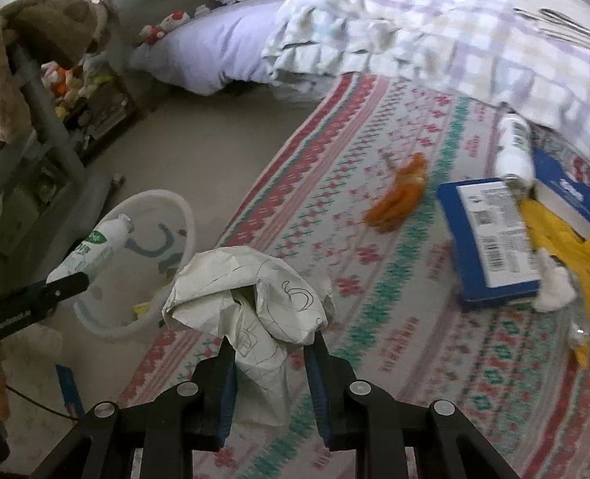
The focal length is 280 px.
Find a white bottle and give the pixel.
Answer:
(513,146)

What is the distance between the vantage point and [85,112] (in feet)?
3.764

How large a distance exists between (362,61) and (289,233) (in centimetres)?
27.9

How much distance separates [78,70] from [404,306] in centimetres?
169.7

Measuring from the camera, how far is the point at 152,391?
0.539ft

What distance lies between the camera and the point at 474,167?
0.211m

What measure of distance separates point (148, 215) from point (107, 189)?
2.334ft

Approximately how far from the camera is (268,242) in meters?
0.216

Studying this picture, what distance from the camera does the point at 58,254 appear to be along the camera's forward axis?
0.708m

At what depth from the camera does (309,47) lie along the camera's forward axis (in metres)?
0.361

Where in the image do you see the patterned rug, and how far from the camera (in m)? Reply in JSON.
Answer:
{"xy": [386, 355], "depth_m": 0.150}

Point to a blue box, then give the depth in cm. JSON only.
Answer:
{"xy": [491, 237], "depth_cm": 14.7}

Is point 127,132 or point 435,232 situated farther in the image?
point 127,132

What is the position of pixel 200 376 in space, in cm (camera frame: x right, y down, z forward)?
(-3.1, 4.6, 8.2)

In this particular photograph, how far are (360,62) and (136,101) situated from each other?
1.471 m

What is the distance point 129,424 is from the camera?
0.182 feet

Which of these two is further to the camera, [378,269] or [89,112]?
[89,112]

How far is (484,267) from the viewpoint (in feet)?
0.458

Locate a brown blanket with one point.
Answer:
[4,64]

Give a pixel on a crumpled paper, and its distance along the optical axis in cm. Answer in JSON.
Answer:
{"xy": [249, 291], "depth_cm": 10.7}

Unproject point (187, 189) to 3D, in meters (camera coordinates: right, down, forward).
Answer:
(-0.318, -0.154, 0.790)

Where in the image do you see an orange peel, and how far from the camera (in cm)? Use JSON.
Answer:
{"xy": [400, 191], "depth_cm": 19.5}

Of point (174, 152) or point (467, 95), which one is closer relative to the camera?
point (467, 95)
